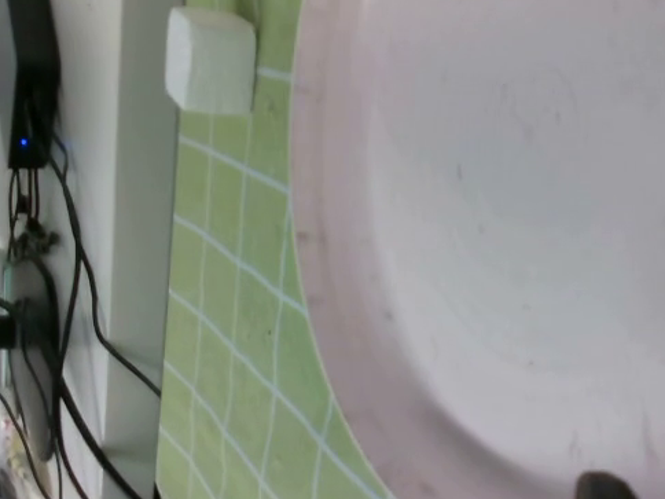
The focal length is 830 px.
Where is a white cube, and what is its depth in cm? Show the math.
Position in the image: (212, 44)
Endpoints: (210, 11), (210, 113)
Size in the image = 113 − 11 = 102 px
Real size ≈ 3.7 cm
Distance = focal length × real size ÷ size in the image = 830 × 3.7 ÷ 102 = 30.1 cm
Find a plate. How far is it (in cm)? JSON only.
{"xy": [584, 200], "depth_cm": 17.1}
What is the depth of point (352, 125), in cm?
25.2
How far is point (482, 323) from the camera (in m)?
0.203
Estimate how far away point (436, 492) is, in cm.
20.7
